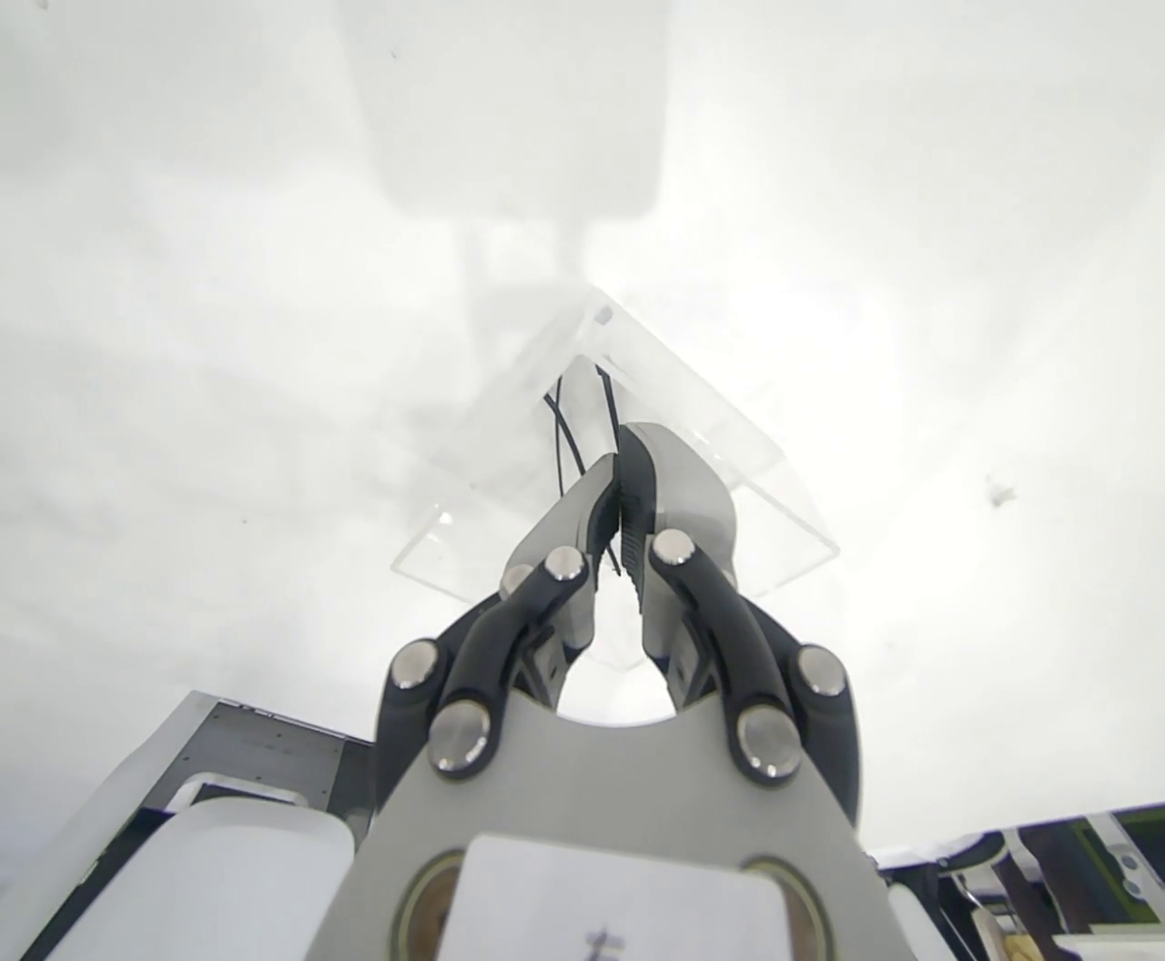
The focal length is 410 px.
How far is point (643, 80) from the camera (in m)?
0.088
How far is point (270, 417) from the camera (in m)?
0.137
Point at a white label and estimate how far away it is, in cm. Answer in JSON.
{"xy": [528, 899], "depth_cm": 4.7}
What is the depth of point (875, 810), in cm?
36.7
